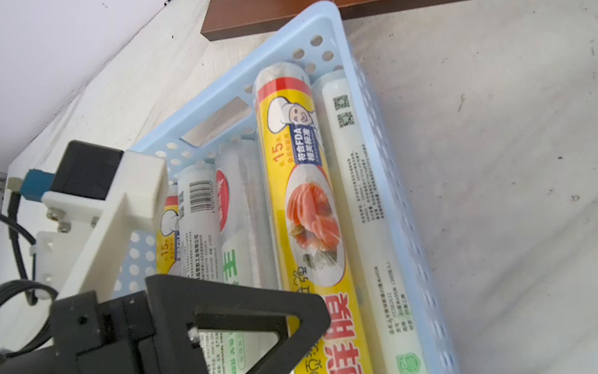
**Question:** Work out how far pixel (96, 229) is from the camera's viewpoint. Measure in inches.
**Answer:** That's 6.5 inches.

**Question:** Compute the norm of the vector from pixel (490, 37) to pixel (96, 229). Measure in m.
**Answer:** roughly 0.268 meters

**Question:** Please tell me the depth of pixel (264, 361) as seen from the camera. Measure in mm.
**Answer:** It's 148 millimeters away.

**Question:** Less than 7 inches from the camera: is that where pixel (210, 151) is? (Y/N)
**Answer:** N

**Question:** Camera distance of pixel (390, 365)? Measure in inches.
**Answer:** Close to 6.8 inches.

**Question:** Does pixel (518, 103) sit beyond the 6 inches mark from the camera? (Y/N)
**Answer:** Y

